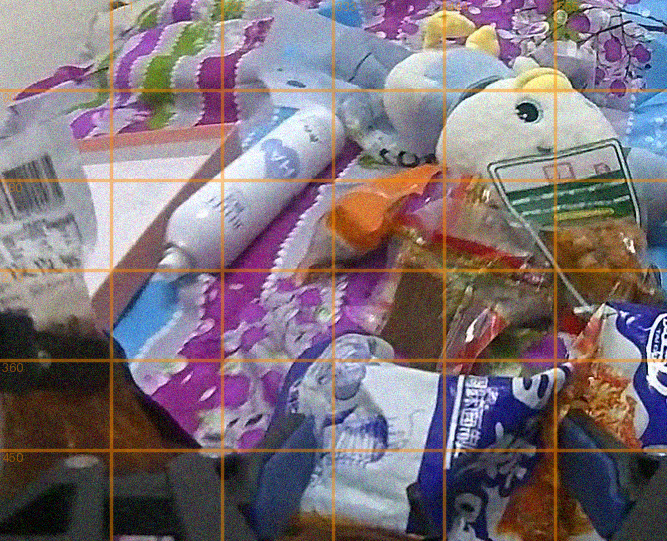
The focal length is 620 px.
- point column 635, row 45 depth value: 57.8cm.
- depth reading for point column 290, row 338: 36.4cm.
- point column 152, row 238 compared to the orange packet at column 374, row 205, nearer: The orange packet at column 374, row 205.
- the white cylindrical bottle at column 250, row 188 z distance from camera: 47.4cm.
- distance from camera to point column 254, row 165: 49.1cm.
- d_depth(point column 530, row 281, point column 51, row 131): 9.8cm.
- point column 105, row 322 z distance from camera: 41.5cm.
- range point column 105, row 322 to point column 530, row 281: 28.6cm.
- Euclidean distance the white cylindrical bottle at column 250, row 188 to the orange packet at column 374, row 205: 12.0cm.
